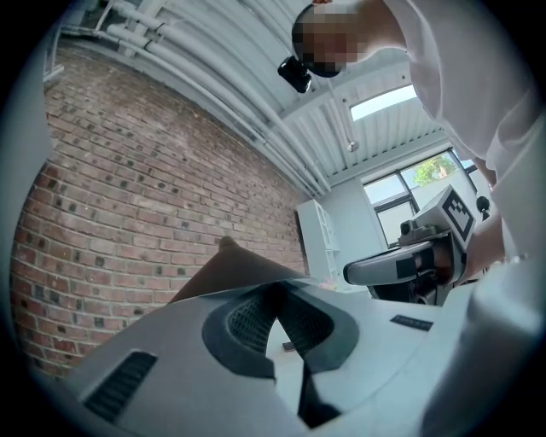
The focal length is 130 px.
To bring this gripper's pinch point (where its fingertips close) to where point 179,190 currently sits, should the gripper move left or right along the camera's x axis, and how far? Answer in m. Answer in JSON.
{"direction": "left", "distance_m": 0.538}

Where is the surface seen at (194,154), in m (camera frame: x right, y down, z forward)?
(-0.560, -0.438, 0.753)

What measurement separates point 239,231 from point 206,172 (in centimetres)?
47.2

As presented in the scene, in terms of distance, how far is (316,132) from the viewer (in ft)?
5.681

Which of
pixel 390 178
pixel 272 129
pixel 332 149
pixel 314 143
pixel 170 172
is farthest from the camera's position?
pixel 390 178

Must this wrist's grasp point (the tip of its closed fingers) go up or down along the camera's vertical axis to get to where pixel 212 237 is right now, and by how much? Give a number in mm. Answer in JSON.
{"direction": "down", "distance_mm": 63}

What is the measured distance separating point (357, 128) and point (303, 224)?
1.812 metres

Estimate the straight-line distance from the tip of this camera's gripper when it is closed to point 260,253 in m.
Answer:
0.911

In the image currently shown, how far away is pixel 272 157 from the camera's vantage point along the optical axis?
1.695 metres

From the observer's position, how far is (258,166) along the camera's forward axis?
56.11 inches

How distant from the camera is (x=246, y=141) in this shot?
1378mm

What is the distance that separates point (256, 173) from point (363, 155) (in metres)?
2.341

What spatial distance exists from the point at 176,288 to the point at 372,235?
2708mm

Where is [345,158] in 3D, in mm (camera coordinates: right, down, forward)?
(1412, -1190, 2278)

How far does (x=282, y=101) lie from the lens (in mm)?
1285

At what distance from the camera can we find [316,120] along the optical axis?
5.078 ft

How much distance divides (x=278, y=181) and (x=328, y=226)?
3.275 feet

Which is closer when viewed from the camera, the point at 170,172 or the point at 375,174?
the point at 170,172

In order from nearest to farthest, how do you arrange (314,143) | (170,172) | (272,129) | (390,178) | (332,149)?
(170,172), (272,129), (314,143), (332,149), (390,178)

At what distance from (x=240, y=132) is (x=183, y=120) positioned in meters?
0.714

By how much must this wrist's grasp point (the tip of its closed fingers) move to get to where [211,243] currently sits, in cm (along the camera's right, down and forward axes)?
(-37.3, 9.5, 57.3)

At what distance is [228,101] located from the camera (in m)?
0.942

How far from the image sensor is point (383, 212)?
2236mm

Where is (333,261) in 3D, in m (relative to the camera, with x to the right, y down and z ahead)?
(0.713, 0.546, 1.478)

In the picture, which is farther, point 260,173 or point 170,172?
point 260,173

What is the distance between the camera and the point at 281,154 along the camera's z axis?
1677mm
